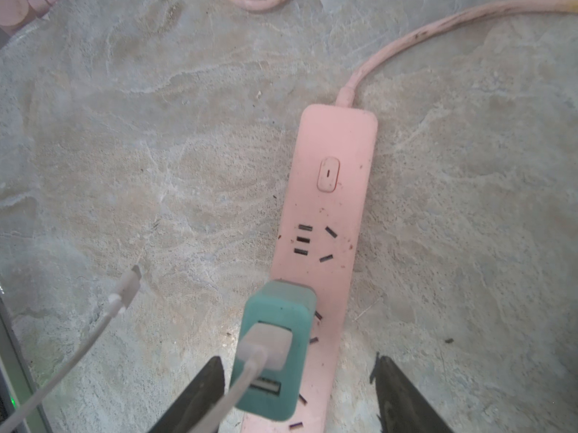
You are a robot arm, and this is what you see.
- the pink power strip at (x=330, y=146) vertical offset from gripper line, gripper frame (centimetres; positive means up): 6.3
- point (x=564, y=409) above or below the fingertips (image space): below
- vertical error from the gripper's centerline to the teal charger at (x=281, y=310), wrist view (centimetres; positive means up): 1.7
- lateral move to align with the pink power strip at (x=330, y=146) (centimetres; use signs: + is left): -1.7
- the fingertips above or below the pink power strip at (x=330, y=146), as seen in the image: below
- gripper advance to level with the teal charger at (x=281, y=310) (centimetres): 1.0
